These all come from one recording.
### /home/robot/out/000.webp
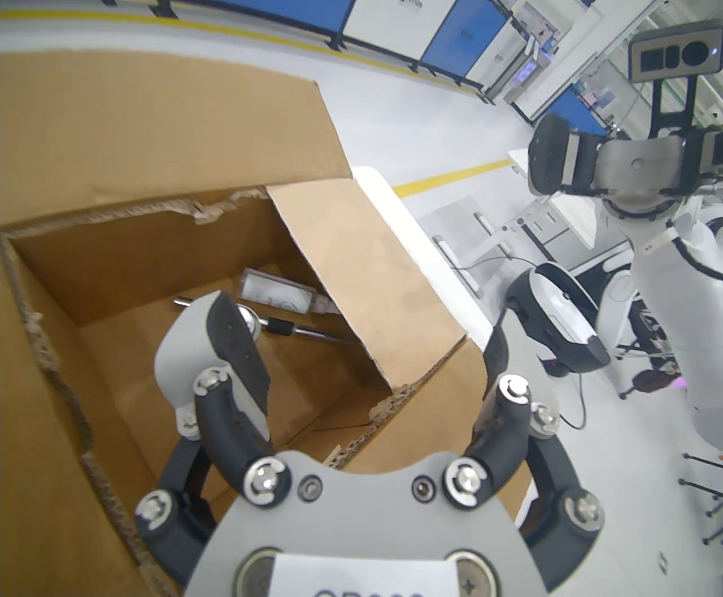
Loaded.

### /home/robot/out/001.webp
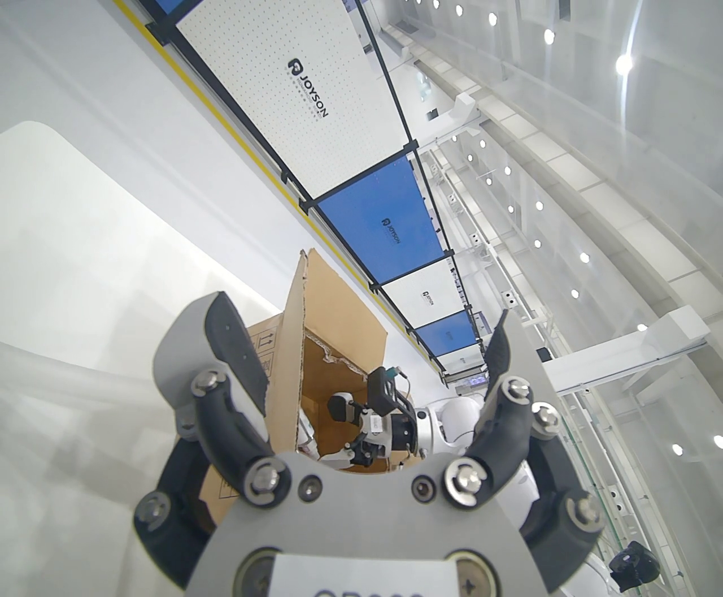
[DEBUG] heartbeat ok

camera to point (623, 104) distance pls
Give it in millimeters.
about 5176 mm
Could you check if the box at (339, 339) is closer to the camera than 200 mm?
nope
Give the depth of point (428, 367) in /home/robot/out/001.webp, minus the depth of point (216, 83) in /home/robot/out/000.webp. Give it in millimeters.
4731 mm
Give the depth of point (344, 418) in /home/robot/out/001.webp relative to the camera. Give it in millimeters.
about 464 mm
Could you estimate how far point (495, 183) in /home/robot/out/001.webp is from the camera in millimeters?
about 8686 mm
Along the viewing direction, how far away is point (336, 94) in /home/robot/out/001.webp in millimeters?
about 1872 mm
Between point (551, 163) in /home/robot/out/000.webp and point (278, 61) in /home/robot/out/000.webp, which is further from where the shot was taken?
point (278, 61) in /home/robot/out/000.webp
